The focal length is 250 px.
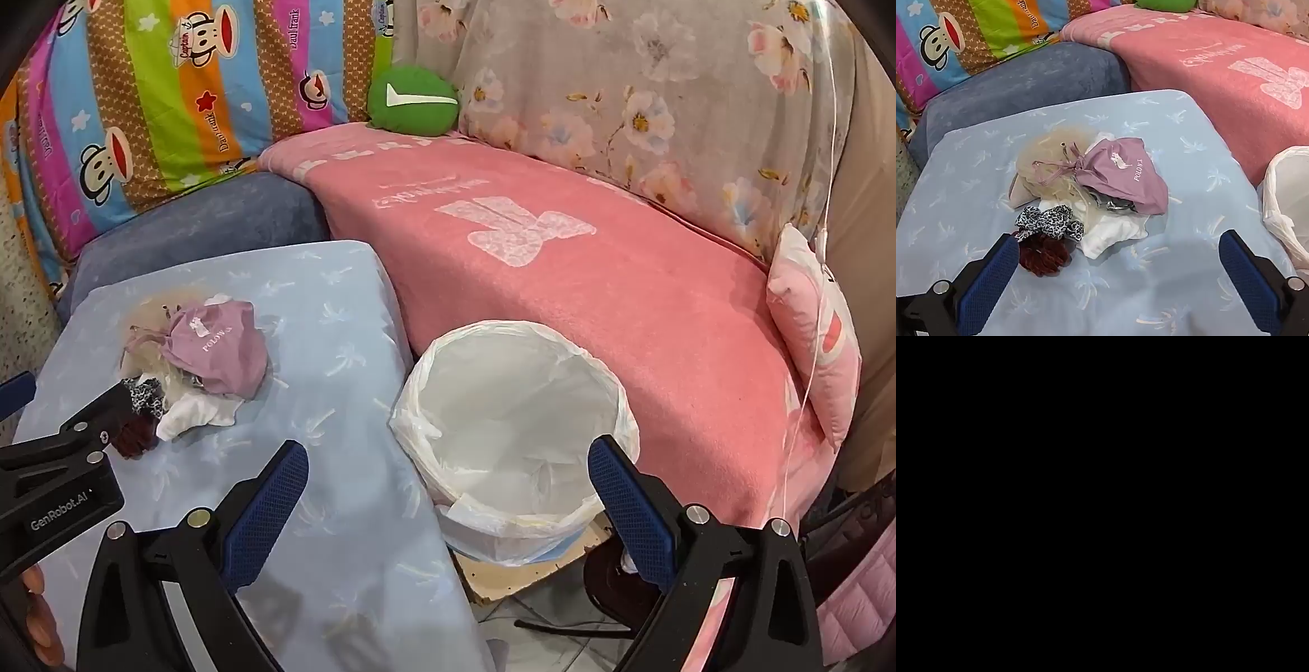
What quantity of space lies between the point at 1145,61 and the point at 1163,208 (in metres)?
0.539

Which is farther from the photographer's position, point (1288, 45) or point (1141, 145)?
point (1288, 45)

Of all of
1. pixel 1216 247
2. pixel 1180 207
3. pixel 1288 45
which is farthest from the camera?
pixel 1288 45

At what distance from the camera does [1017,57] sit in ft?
3.108

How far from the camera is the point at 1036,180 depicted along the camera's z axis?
1.001ft

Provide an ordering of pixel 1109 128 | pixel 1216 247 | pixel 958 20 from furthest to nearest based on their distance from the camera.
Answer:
pixel 958 20 > pixel 1109 128 > pixel 1216 247

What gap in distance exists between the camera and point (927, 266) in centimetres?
29.8

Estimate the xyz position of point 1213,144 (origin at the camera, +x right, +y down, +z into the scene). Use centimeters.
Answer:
(19.6, -4.2, 40.1)

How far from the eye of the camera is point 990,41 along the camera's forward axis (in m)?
0.819

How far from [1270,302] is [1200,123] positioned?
0.431 m

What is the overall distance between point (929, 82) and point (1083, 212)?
884mm

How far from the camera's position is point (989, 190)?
1.308 ft

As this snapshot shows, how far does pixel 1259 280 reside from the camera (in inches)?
2.68

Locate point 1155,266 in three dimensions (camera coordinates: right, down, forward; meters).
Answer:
(0.061, 0.117, 0.268)

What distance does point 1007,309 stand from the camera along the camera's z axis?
0.249 meters

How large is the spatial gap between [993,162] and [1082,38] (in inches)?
27.89

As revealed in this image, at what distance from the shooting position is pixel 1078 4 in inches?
37.04

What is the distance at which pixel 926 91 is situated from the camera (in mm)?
754

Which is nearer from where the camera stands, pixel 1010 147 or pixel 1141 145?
pixel 1141 145

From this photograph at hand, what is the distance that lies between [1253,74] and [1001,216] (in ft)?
2.005

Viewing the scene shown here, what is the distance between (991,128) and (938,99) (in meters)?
0.455

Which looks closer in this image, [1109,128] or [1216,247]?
[1216,247]

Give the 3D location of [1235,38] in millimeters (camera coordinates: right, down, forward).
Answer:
(466, -461, 684)
